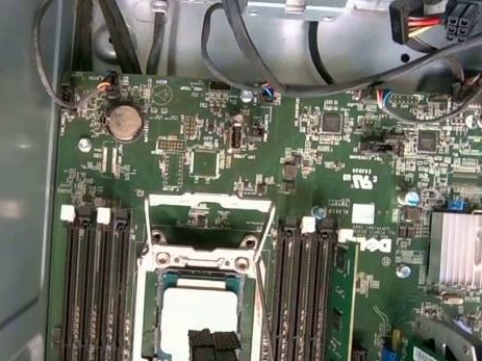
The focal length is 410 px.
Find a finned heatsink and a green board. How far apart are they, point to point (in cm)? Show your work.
Finned heatsink: pixel (473, 247), depth ~ 23.3 cm
Green board: pixel (299, 160), depth ~ 24.5 cm
Difference in the image plane ~ 10.9 cm
Depth difference = 24.5 - 23.3 = 1.2 cm
Total distance = sqrt(difference in the image plane**2 + depth difference**2) = sqrt(10.9**2 + 1.2**2) = 11.0 cm
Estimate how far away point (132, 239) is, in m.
0.246
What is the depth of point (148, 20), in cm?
26.5
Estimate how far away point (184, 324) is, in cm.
23.8
